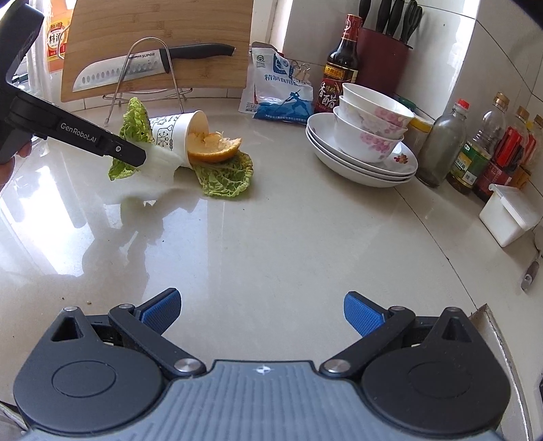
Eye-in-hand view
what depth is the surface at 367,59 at about 0.418 m
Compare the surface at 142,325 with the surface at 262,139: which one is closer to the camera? the surface at 142,325
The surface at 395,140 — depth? about 0.297 m
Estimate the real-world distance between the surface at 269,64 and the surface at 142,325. about 0.497 m
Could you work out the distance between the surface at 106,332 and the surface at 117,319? about 0.008 m
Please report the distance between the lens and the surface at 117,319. about 0.069 m
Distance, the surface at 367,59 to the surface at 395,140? about 0.257 m
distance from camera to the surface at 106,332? about 0.068 m
